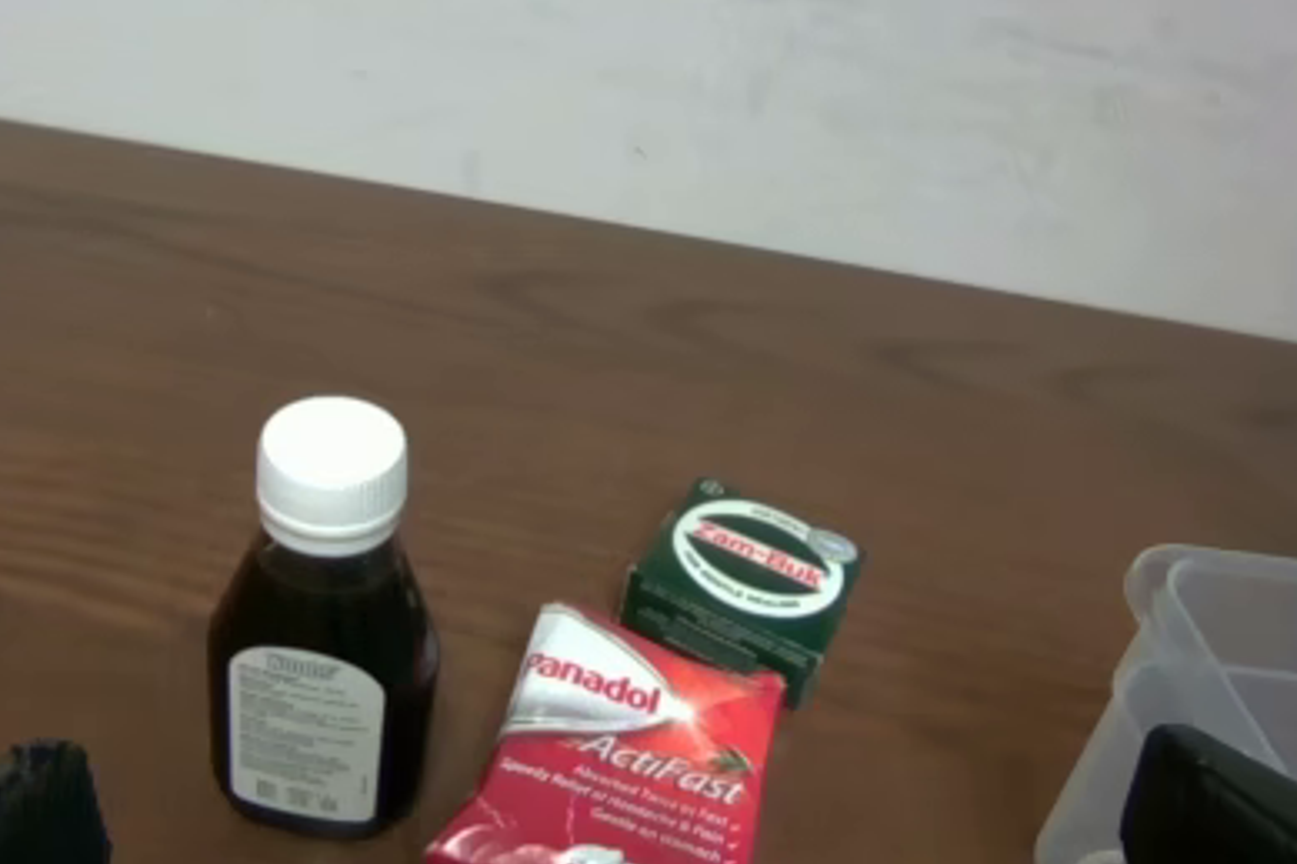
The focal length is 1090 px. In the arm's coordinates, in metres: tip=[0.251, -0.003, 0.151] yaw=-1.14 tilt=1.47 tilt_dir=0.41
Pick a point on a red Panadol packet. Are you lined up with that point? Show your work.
Red Panadol packet: pixel (591, 855)
Going straight down, the gripper lands: below the picture
Offset right in the picture ≈ 0.026 m
Offset up in the picture ≈ 0.086 m
Picture right, in the arm's axes = (cos(yaw), sin(yaw)) = (cos(-1.14), sin(-1.14)) = (0.418, -0.909)
Picture up, in the arm's axes = (-sin(yaw), cos(yaw)) = (0.909, 0.418)
Move = offset right × picture right + offset up × picture up = 0.026 × (0.418, -0.909) + 0.086 × (0.909, 0.418) = (0.089, 0.012) m
Target = tip + move = (0.251, -0.003) + (0.089, 0.012) = (0.340, 0.009) m
Length of the move = √(0.089² + 0.012²) = 0.090 m
Lined up (within 0.02 m)? 0.090 ≥ 0.02, so no
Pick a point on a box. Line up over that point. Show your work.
Box: pixel (738, 585)
Going straight down, the gripper lands: below the picture
Offset right in the picture ≈ 0.073 m
Offset up in the picture ≈ 0.189 m
Picture right, in the arm's axes = (cos(yaw), sin(yaw)) = (cos(-1.14), sin(-1.14)) = (0.418, -0.909)
Picture up, in the arm's axes = (-sin(yaw), cos(yaw)) = (0.909, 0.418)
Move = offset right × picture right + offset up × picture up = 0.073 × (0.418, -0.909) + 0.189 × (0.909, 0.418) = (0.202, 0.013) m
Target = tip + move = (0.251, -0.003) + (0.202, 0.013) = (0.453, 0.010) m
Length of the move = √(0.202² + 0.013²) = 0.202 m
Lined up already (within 0.02 m)? 0.202 ≥ 0.02, so no
